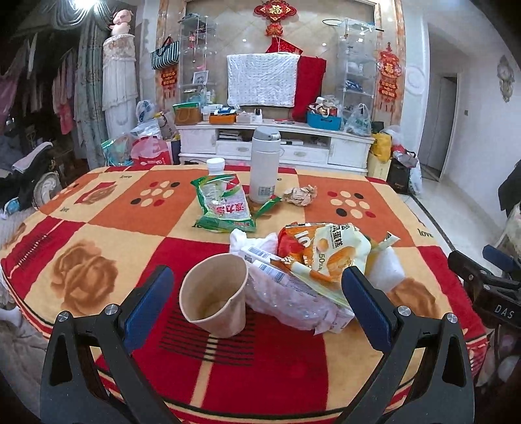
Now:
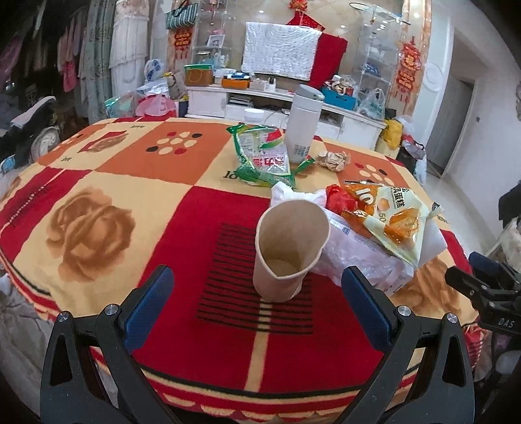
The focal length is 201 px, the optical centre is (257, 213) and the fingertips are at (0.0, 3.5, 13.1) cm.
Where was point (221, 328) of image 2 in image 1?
[176, 356]
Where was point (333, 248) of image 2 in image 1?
[265, 293]
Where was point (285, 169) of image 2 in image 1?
[246, 214]
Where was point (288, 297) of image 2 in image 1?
[230, 334]
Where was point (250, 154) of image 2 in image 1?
[214, 203]
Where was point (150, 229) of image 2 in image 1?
[129, 277]
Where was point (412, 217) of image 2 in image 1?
[346, 257]
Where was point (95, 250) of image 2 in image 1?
[88, 293]
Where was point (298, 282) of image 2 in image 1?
[235, 322]
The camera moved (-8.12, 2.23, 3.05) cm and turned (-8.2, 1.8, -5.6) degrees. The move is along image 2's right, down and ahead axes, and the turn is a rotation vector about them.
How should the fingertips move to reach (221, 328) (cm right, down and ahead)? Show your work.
In image 1: (176, 356)
Lens distortion: too large to triangulate
Estimated depth ≈ 16.3 cm
Right of the camera ≈ -3.3 cm
Down from the camera ≈ 10.7 cm
Offset = (right, down, depth) − fingertips = (-3.3, 10.7, 16.3) − (0.0, 3.5, 13.1) = (-3.3, 7.2, 3.2) cm
Is that point where the fingertips would close? no
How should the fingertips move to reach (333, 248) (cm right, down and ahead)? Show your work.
In image 1: (265, 293)
Lens distortion: small
Corrected for the turn = (265, 293) rotated by (8.2, -1.8, 5.6) degrees = (252, 261)
Shift in x = 252 − 333 = -81 px
Pixels from centre = 252 − 257 = -5 px
Depth = (focal length × move right − pixels from centre × move ahead) ÷ shift = (201 × (-8.12) − (-5) × 3.05) ÷ (-81) = (-1632.12 − (-15.25)) ÷ (-81) = -1616.87 ÷ (-81) = 20.0 cm
Right of the camera ≈ 8.0 cm
Down from the camera ≈ 3.6 cm
Offset = (right, down, depth) − fingertips = (8.0, 3.6, 20.0) − (0.0, 3.5, 13.1) = (8.0, 0.1, 6.9) cm
Is that point where the fingertips would close? no
